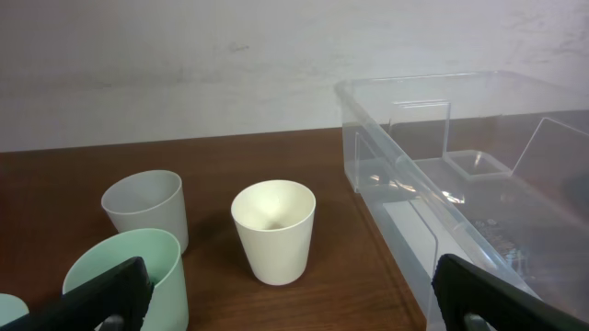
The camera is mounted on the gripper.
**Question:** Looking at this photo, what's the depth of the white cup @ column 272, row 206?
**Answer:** around 31.5 centimetres

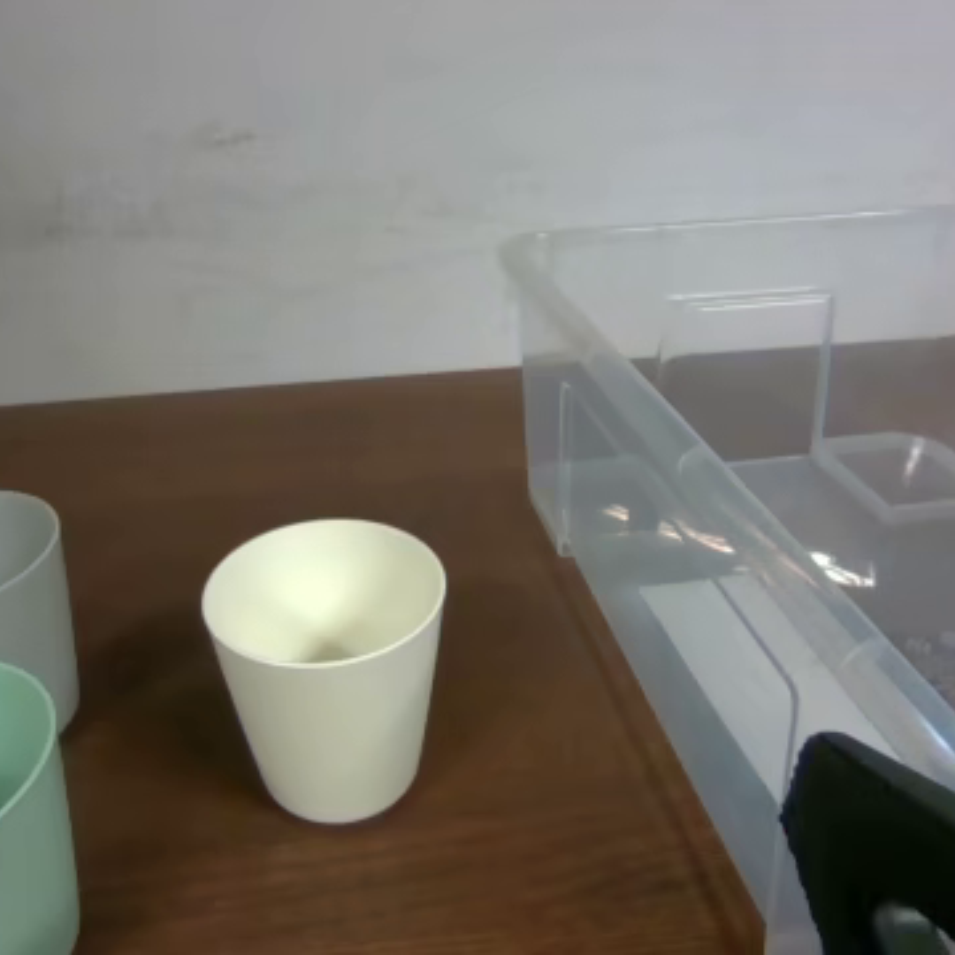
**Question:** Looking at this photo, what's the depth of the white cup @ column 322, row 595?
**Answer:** around 31.5 centimetres

